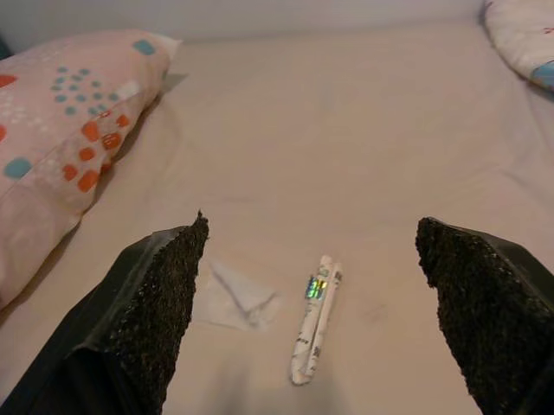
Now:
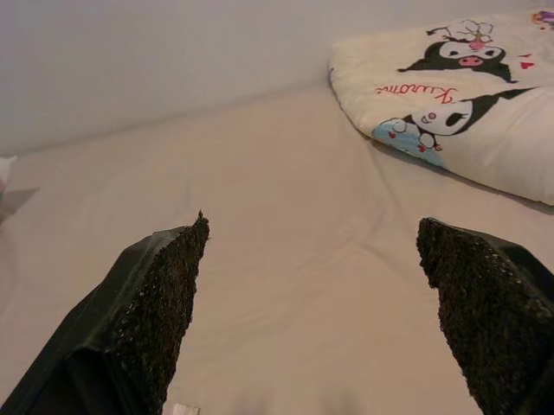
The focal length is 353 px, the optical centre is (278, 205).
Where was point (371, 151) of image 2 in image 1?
[526, 93]
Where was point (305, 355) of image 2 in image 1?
hidden
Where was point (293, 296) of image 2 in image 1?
[431, 199]
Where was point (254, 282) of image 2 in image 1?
[393, 182]
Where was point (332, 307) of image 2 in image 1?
[468, 215]
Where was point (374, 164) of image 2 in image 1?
[525, 104]
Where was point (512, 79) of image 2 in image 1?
out of view
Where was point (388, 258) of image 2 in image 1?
[530, 187]
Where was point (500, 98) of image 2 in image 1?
out of view
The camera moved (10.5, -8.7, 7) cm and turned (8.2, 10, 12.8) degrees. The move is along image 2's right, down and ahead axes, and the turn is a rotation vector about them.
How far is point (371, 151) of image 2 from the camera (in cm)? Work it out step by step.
Same point in image 1: (526, 93)
Lens distortion: small
Without the rotation = (526, 93) rotated by (-8.2, -10, -12.8) degrees = (415, 115)
Parallax in x = 415 − 371 = 44 px
Pixels from centre = 415 − 278 = 137 px
Depth = (focal length × move right − pixels from centre × move ahead) ÷ parallax = (353 × 10.5 − 137 × 7) ÷ 44 = (3706.5 − 959) ÷ 44 = 2747.5 ÷ 44 = 62.4 cm
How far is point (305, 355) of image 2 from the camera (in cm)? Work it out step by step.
Same point in image 1: hidden, so can't triangulate
Depth by eye ≈ 38.0 cm
